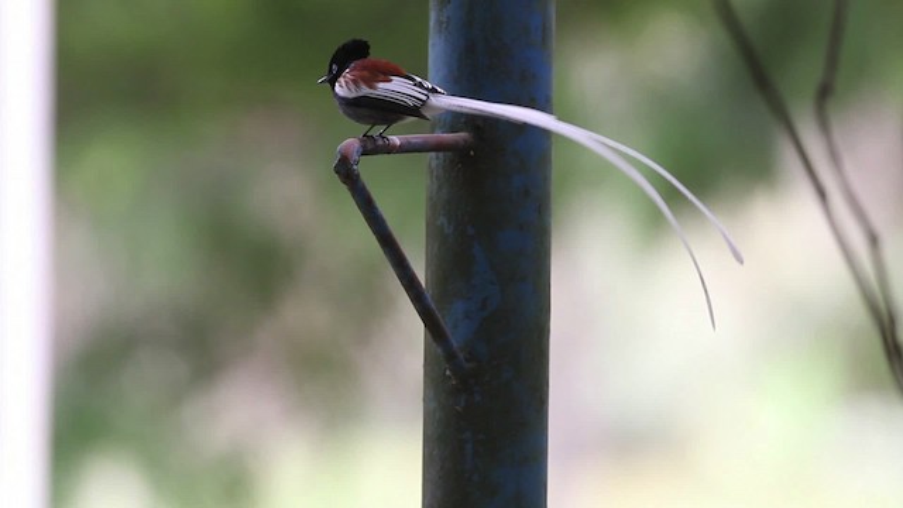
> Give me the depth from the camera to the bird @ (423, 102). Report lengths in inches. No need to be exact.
around 47 inches
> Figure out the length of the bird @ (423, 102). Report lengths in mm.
around 340 millimeters
